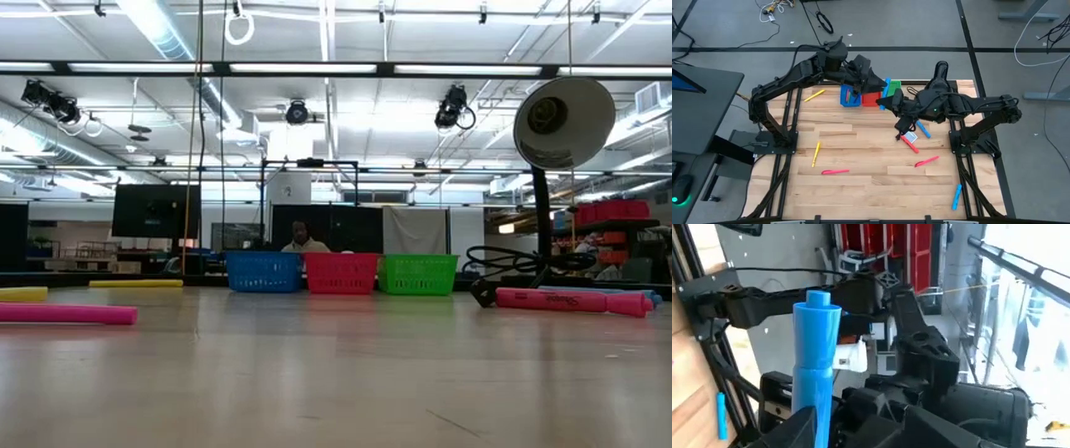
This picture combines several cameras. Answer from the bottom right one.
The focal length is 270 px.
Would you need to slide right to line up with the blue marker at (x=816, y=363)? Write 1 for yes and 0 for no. 0
